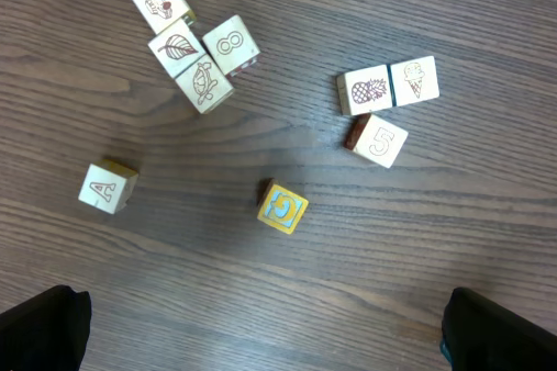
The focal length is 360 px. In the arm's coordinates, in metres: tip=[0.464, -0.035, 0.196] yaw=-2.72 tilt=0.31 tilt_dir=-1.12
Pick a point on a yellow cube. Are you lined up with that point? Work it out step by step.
Yellow cube: at (285, 204)
Going straight down, the gripper lands at: (254, 187)
Error right in the image: about 0.024 m
Error up in the image: about -0.008 m
Image right, in the arm's axes = (cos(yaw), sin(yaw)) = (cos(-2.72), sin(-2.72)) = (-0.912, -0.409)
Image up, in the arm's axes = (-sin(yaw), cos(yaw)) = (0.409, -0.912)
Move = error right * image right + error up * image up = 0.024 * (-0.912, -0.409) + (-0.008) * (0.409, -0.912) = (-0.025, -0.003) m
New position = tip + move = (0.464, -0.035) + (-0.025, -0.003) = (0.439, -0.038) m
Distance to move = sqrt((-0.025)^2 + (-0.003)^2) = 0.025 m
Lined up (within 0.02 m)? 0.025 >= 0.02, so no
